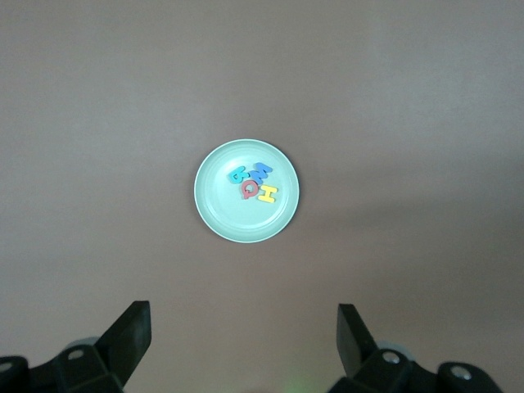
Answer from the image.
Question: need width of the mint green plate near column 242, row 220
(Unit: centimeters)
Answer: 19.8 cm

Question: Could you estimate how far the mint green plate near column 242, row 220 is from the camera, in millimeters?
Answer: 633 mm

